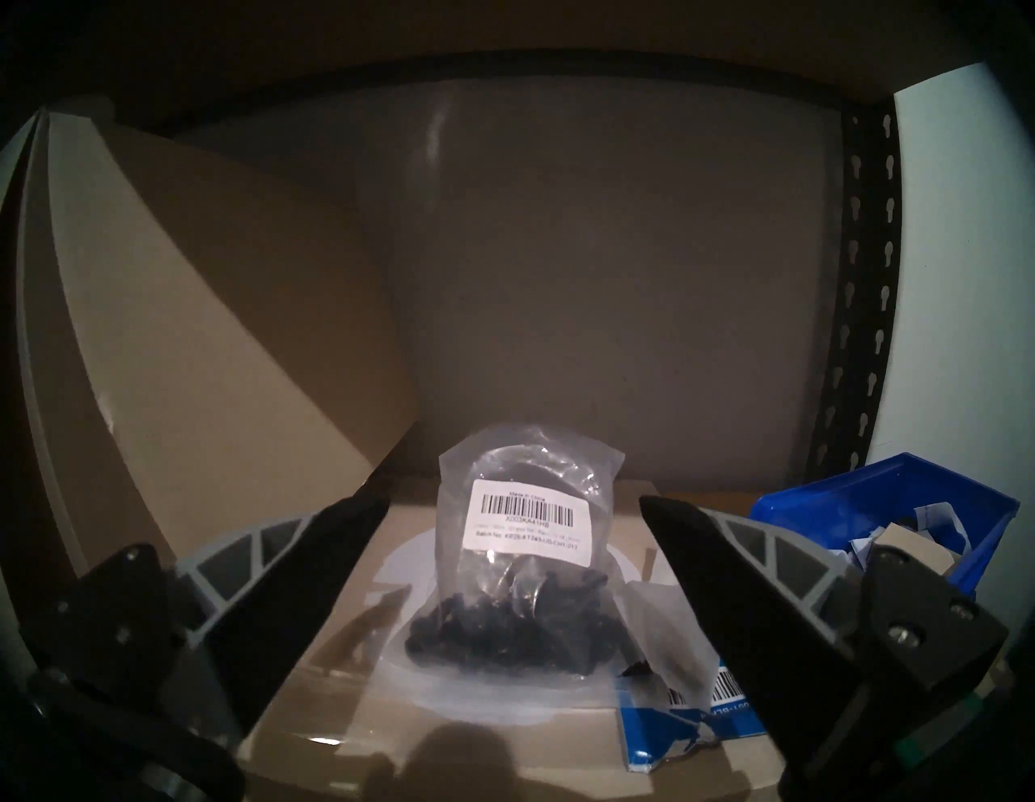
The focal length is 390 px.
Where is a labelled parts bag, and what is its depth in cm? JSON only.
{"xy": [526, 569], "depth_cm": 13.7}
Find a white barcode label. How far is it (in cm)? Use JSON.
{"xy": [512, 516], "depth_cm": 14.9}
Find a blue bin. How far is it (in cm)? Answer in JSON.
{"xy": [835, 511], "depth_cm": 22.1}
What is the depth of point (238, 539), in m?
0.072
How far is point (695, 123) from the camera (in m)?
0.287
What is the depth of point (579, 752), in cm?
10.6
